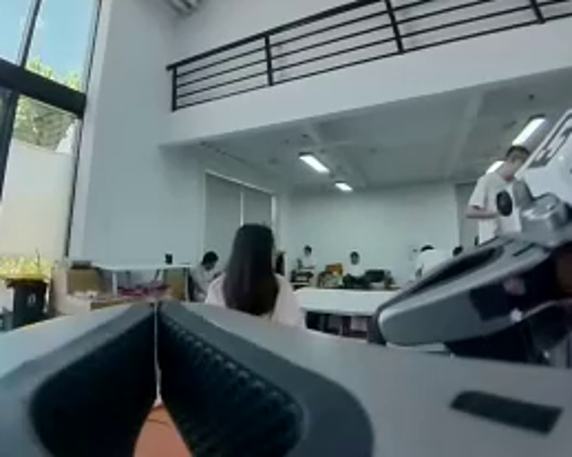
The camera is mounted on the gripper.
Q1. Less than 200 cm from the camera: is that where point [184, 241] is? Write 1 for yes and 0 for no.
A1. 0

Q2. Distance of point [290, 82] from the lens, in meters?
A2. Around 3.615 m.

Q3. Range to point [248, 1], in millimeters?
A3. It's 3850 mm away.

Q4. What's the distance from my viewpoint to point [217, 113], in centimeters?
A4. Estimated at 392.5 cm.

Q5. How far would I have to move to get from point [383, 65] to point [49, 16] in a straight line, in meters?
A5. 3.802 m or so.

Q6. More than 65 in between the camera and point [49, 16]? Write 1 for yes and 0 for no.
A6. 1

